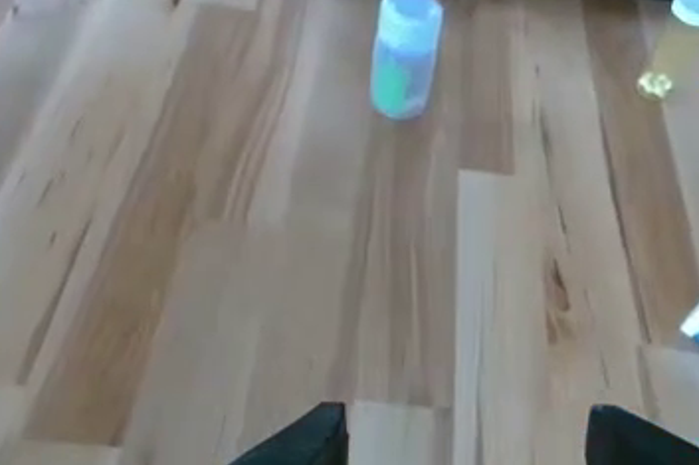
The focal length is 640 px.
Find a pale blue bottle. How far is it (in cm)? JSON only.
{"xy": [410, 12], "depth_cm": 31.9}
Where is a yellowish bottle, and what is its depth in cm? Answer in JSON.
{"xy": [698, 8], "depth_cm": 35.7}
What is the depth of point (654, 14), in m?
0.452
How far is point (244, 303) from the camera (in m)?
0.286
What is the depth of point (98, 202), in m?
0.303
